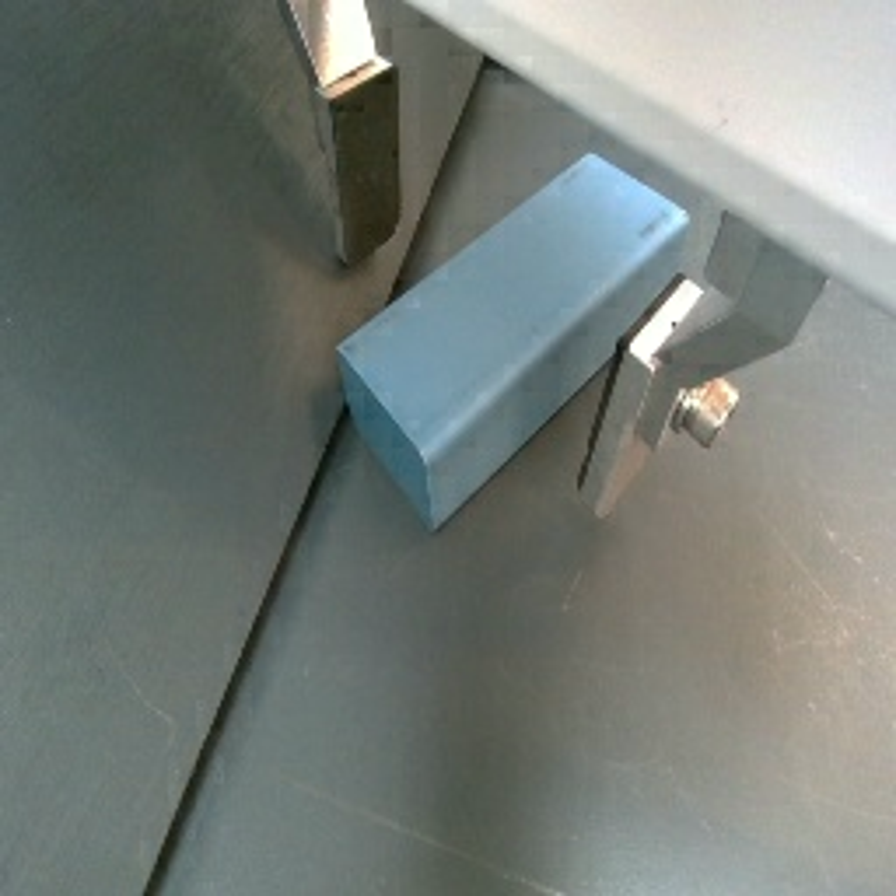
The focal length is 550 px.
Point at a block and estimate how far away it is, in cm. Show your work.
Position in the image: (446, 383)
Edge pixels: (376, 449), (638, 187)
Apparent size = √((638 - 376)² + (449 - 187)²) = 371 px
Real size ≈ 10.0 cm
Depth = focal length × real size / apparent size = 550 × 10.0 / 371 = 14.8 cm
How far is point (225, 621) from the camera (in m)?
0.125
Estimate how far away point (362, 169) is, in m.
0.161
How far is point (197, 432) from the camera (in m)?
0.129
